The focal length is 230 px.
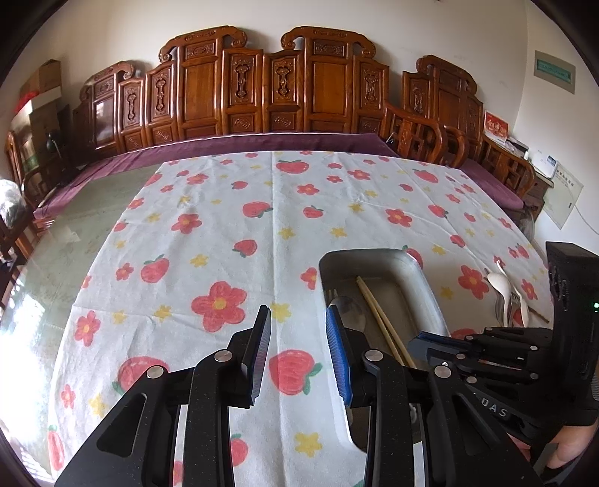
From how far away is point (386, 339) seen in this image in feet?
0.767

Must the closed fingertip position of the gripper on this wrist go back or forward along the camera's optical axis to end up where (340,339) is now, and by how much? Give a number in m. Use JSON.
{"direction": "back", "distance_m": 0.037}

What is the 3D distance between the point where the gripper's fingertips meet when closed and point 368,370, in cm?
6.1

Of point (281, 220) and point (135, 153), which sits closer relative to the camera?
point (281, 220)

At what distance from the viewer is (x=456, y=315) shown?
25.7 centimetres

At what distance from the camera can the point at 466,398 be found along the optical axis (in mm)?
50

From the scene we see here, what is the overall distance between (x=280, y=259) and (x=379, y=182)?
327 millimetres

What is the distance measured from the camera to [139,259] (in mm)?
302

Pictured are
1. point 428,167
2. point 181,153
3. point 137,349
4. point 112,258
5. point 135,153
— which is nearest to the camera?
point 137,349

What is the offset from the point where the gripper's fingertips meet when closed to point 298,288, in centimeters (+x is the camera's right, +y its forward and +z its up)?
(0.0, 15.3, -0.7)

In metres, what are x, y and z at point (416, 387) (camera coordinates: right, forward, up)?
(0.043, 0.065, -0.048)

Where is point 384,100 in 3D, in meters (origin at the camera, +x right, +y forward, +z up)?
(0.487, 1.029, 0.880)

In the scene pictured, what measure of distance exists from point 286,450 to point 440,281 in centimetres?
30.0

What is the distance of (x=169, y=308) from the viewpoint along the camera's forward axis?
25.0cm

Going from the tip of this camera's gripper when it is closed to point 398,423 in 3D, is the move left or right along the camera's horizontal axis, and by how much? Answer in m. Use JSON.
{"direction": "right", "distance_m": 0.028}

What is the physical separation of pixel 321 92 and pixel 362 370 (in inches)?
51.31

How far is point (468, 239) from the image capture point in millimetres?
374

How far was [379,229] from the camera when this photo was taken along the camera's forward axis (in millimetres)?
372

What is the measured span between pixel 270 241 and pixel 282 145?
0.745m

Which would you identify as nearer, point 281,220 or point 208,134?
point 281,220

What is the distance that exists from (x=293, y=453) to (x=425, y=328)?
192 millimetres

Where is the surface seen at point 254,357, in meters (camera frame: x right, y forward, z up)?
(-0.017, 0.082, -0.040)

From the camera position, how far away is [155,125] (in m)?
0.985

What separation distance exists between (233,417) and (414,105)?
1.562m

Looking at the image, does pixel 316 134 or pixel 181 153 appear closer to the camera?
pixel 181 153

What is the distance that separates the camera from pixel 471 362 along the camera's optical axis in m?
0.110

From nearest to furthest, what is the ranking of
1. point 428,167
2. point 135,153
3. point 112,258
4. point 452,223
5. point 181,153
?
point 112,258 → point 452,223 → point 428,167 → point 181,153 → point 135,153
